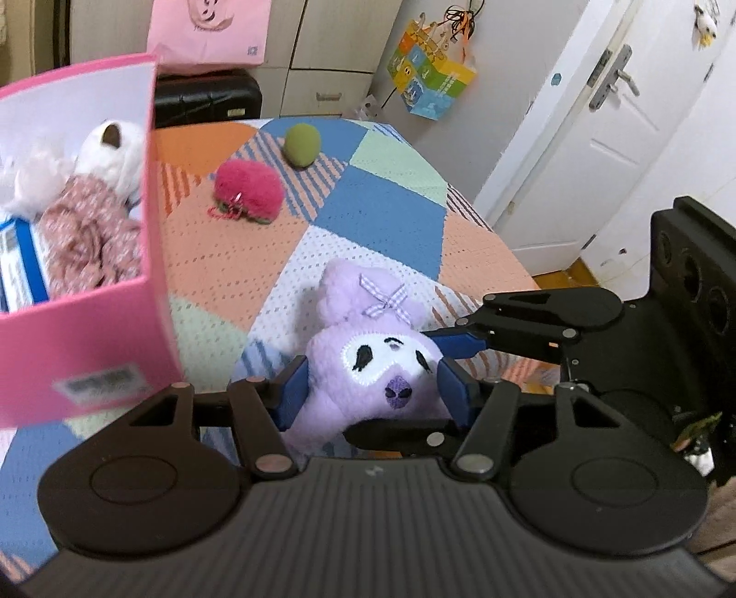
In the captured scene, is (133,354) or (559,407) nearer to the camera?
(559,407)

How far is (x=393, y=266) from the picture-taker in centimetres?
29.7

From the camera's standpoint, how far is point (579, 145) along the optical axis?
787 millimetres

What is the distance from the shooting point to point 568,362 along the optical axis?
135mm

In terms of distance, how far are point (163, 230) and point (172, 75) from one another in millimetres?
723

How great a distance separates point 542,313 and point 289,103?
3.750 feet

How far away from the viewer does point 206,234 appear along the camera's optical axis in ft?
0.830

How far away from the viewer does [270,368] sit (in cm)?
20.7

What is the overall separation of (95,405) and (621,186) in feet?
5.191

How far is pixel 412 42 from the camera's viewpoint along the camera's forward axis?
31.24 inches

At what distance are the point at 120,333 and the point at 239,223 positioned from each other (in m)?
0.181

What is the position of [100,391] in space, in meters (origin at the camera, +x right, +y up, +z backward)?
(-0.136, -0.054, -0.126)

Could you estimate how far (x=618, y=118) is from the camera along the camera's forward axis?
0.737m

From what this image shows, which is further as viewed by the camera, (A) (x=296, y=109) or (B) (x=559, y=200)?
(A) (x=296, y=109)

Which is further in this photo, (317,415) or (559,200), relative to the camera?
(559,200)

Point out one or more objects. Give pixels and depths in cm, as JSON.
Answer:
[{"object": "green plush ball", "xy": [302, 145], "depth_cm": 32.8}, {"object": "pink cardboard box", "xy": [91, 340], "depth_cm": 9.8}, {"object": "checked bow", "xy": [385, 297], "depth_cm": 17.9}, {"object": "patchwork desk", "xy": [377, 207], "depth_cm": 34.2}, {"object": "flowered dress", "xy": [99, 203], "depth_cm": 17.0}, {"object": "fluffy pink toy", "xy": [248, 189], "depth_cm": 25.4}]

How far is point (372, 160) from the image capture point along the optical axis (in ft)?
1.316

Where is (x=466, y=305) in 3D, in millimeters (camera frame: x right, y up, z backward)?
(84, -19, -298)
